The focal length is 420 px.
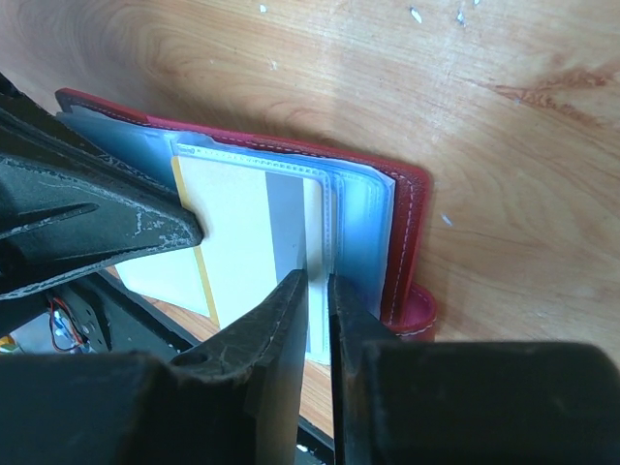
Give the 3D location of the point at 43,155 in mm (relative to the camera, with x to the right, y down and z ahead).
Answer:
(-86, -25, 138)

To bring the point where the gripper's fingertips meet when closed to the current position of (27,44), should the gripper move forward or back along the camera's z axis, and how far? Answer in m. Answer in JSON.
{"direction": "forward", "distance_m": 0.068}

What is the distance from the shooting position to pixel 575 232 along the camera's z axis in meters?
0.097

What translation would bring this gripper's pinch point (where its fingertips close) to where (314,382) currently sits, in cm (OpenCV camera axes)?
(0.0, 5.8, 5.9)

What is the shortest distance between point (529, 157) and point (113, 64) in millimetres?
169

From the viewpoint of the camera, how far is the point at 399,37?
10.1cm

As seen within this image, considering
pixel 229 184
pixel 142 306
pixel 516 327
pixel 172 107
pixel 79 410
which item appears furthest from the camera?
pixel 142 306

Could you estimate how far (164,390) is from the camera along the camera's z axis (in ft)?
0.128

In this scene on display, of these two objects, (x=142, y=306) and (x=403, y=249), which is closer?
(x=403, y=249)

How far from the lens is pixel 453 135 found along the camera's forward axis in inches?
4.12

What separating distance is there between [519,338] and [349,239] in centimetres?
6.0

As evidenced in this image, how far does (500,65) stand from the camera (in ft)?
0.297

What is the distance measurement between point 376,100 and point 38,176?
11.2cm

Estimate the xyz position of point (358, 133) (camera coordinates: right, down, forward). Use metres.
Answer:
(0.015, -0.029, 0.122)

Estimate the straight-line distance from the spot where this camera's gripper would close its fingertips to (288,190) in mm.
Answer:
35

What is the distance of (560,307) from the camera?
109mm

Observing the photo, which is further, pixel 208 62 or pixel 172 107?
pixel 172 107

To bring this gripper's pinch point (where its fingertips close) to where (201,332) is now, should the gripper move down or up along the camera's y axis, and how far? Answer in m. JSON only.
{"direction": "down", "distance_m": 0.045}

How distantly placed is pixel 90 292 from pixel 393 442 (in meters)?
0.371

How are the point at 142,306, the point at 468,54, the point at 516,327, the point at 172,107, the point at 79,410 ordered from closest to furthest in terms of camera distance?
the point at 79,410 → the point at 468,54 → the point at 516,327 → the point at 172,107 → the point at 142,306

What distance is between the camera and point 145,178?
0.512 feet

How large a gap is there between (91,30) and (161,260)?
10.1 centimetres

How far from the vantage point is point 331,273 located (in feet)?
0.460

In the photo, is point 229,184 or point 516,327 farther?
point 229,184

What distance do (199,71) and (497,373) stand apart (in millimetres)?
148

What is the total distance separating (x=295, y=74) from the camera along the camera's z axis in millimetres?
126

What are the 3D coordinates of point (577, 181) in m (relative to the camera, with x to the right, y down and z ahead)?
(0.062, -0.012, 0.092)
